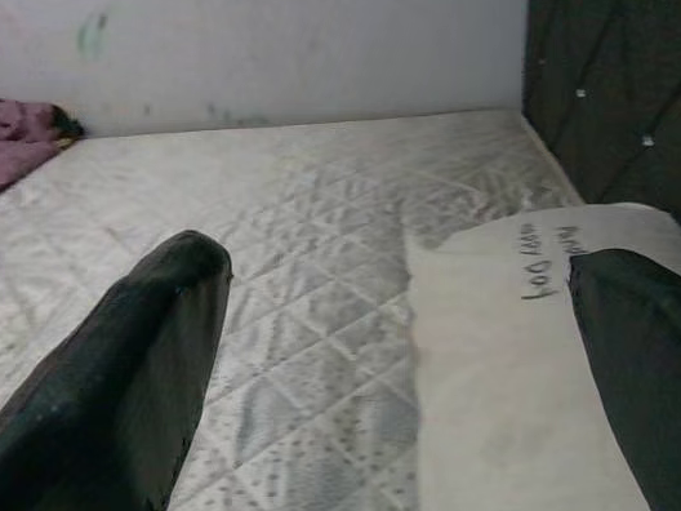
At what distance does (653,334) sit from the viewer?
7.6 cm

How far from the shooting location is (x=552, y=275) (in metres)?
0.502

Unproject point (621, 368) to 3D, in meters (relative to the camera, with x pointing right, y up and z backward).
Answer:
(0.047, -0.019, -0.086)

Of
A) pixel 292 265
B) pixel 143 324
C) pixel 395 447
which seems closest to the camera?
pixel 143 324

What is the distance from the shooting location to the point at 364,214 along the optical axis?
98.7 cm

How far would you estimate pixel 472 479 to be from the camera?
399 millimetres

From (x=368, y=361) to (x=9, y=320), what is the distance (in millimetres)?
570

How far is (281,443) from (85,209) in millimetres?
801

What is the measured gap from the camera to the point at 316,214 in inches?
39.62

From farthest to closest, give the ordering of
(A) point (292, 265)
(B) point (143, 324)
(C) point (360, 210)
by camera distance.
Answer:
(C) point (360, 210) → (A) point (292, 265) → (B) point (143, 324)

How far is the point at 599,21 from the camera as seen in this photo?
81.4 cm

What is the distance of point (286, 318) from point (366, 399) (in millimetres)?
191

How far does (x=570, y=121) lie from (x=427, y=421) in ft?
2.397

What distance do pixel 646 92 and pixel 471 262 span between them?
350 mm

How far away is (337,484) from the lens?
0.532 m

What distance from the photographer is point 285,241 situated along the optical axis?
3.066ft

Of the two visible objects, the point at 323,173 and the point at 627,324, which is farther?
the point at 323,173

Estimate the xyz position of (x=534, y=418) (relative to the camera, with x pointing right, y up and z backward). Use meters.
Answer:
(0.146, -0.123, -0.393)

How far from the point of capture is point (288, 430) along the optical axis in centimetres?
59.3

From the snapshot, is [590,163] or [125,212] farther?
[125,212]

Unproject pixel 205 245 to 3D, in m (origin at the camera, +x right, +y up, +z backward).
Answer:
(-0.024, 0.002, -0.095)

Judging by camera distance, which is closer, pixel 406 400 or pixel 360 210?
pixel 406 400

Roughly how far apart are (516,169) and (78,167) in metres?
1.089
